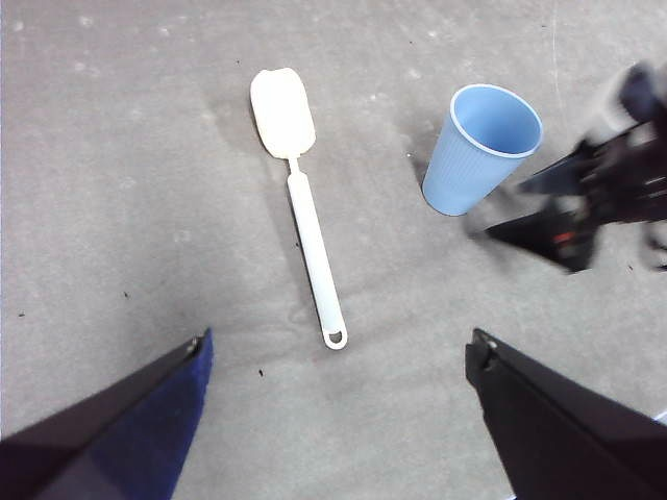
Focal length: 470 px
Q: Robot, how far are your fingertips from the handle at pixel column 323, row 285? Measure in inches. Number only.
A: 10
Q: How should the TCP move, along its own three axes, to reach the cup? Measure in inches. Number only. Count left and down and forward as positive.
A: [-5, -1, 13]
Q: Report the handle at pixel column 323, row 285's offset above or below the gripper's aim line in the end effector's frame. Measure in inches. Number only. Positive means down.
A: 4
